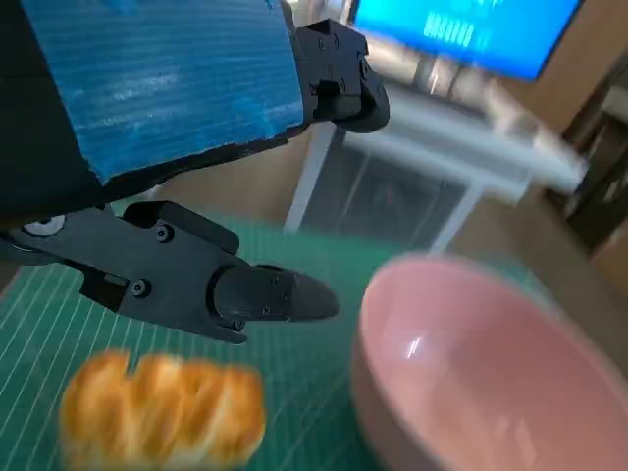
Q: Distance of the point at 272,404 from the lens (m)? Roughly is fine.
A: 0.27 meters
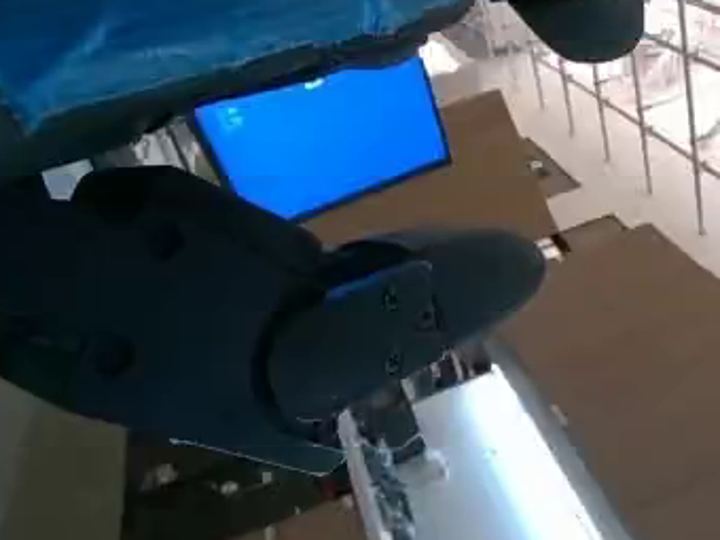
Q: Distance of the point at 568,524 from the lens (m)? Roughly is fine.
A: 2.68 meters
